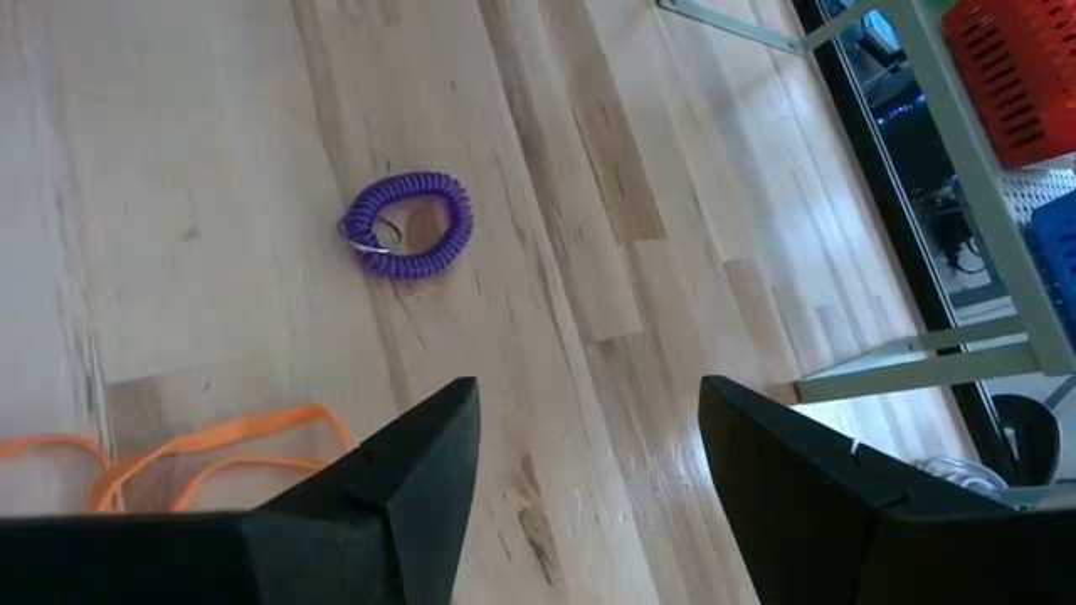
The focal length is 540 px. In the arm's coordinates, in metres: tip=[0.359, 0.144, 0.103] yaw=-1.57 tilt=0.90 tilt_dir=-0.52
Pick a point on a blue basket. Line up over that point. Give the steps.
Blue basket: pixel (1048, 219)
Going straight down, the gripper lands at: (416, 449)
Gap right in the picture ~ 0.238 m
Gap up in the picture ~ 0.103 m
Picture right, in the arm's axes = (cos(yaw), sin(yaw)) = (cos(-1.57), sin(-1.57)) = (0.001, -1.000)
Picture up, in the arm's axes = (-sin(yaw), cos(yaw)) = (1.000, 0.001)
Move = gap right * picture right + gap up * picture up = 0.238 * (0.001, -1.000) + 0.103 * (1.000, 0.001) = (0.103, -0.238) m
Target = tip + move = (0.359, 0.144) + (0.103, -0.238) = (0.462, -0.094) m
Distance to move = sqrt(0.103**2 + (-0.238)**2) = 0.259 m
Lined up before moving (within 0.02 m)? 0.259 >= 0.02, so no
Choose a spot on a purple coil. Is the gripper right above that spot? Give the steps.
Purple coil: pixel (400, 268)
Going straight down, the gripper lands at: (416, 449)
Gap right in the picture ~ -0.016 m
Gap up in the picture ~ 0.066 m
Picture right, in the arm's axes = (cos(yaw), sin(yaw)) = (cos(-1.57), sin(-1.57)) = (0.001, -1.000)
Picture up, in the arm's axes = (-sin(yaw), cos(yaw)) = (1.000, 0.001)
Move = gap right * picture right + gap up * picture up = -0.016 * (0.001, -1.000) + 0.066 * (1.000, 0.001) = (0.066, 0.016) m
Target = tip + move = (0.359, 0.144) + (0.066, 0.016) = (0.425, 0.160) m
Distance to move = sqrt(0.066**2 + 0.016**2) = 0.068 m
Lined up (within 0.02 m)? 0.068 >= 0.02, so no
